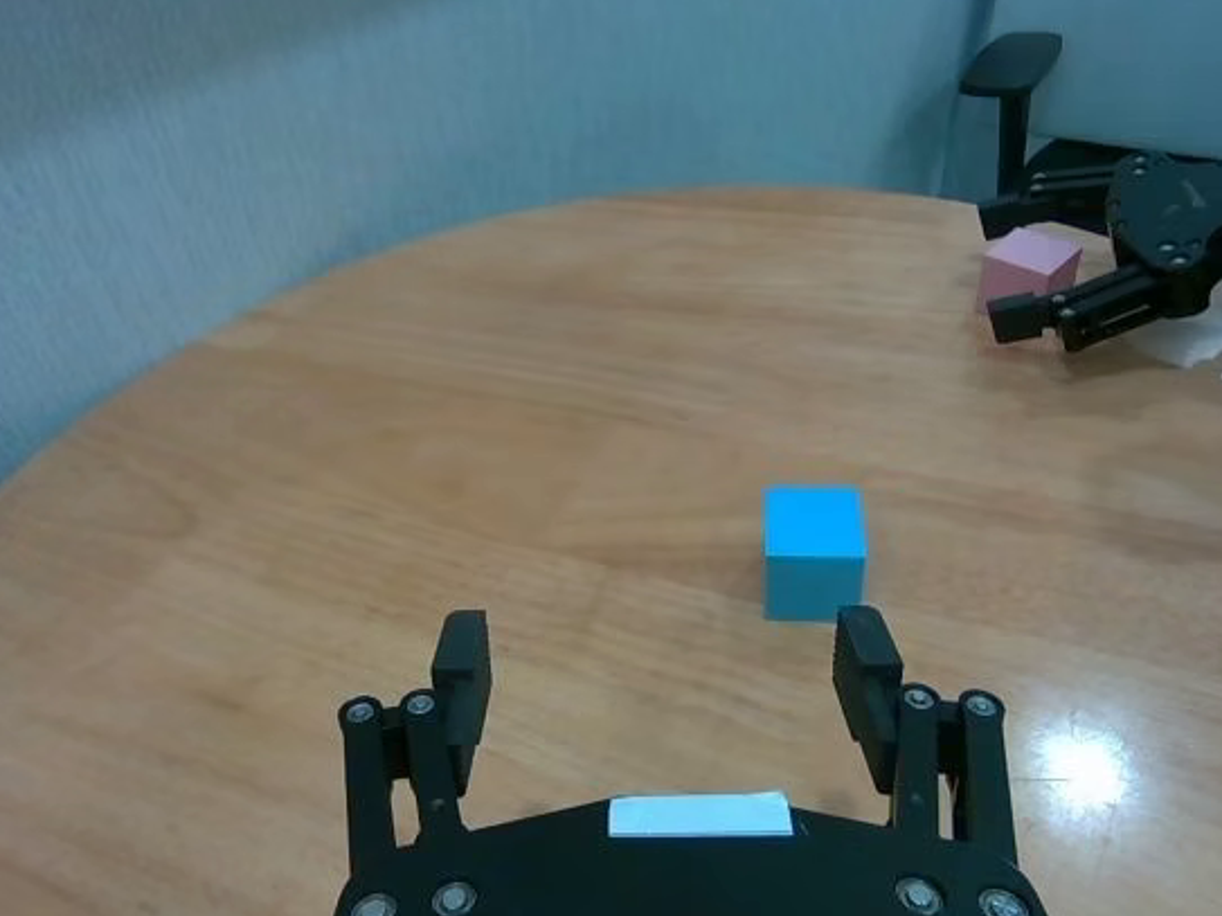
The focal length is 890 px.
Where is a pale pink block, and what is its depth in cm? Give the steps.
Pixel: (1029, 262)
Edge pixels: (982, 275), (1079, 248)
Apparent span = √((1079 - 982)² + (275 - 248)²) = 101 px
Real span ≈ 4.1 cm
Distance = focal length · real span / apparent span = 890 · 4.1 / 101 = 36.1 cm
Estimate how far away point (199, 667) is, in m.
0.29
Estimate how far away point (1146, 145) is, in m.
1.19
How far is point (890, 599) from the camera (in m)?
0.28
